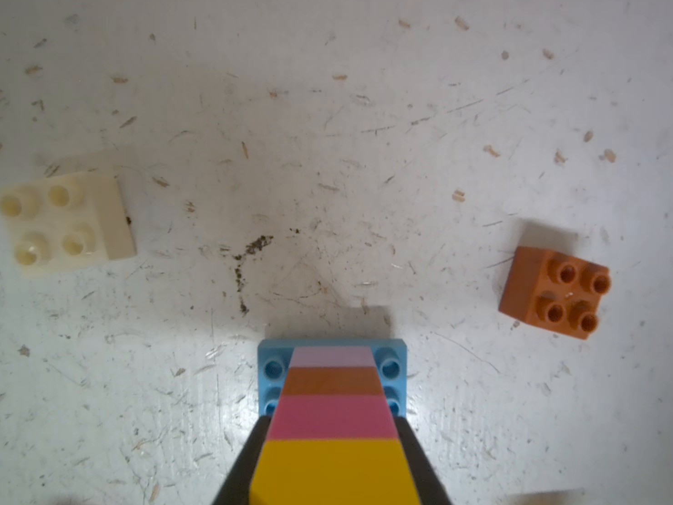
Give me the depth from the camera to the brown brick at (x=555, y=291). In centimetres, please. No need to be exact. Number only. 13
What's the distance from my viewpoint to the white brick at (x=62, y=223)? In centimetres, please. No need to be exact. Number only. 11
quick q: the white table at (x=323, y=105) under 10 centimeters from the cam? Nope.
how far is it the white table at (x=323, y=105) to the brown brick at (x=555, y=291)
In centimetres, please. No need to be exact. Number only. 12
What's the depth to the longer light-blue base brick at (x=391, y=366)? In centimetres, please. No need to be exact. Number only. 13
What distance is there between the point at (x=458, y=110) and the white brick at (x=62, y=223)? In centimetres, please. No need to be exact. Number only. 16
